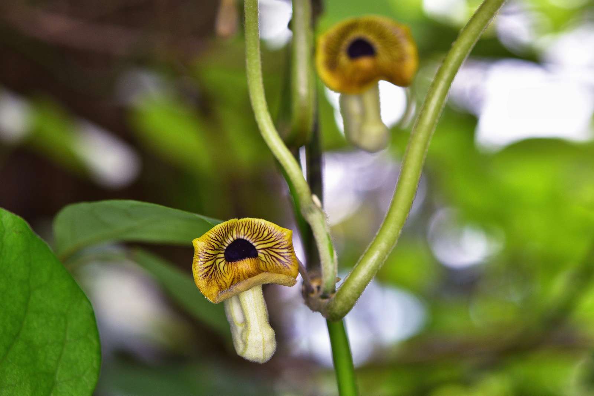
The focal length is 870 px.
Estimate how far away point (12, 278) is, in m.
0.243
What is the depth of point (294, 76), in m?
0.266
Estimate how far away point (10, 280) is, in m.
0.243
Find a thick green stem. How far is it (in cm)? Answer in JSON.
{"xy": [342, 359], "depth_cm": 24.1}
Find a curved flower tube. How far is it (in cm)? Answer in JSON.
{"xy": [245, 276], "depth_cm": 23.4}
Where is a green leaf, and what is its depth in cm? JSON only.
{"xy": [124, 224], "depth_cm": 27.6}
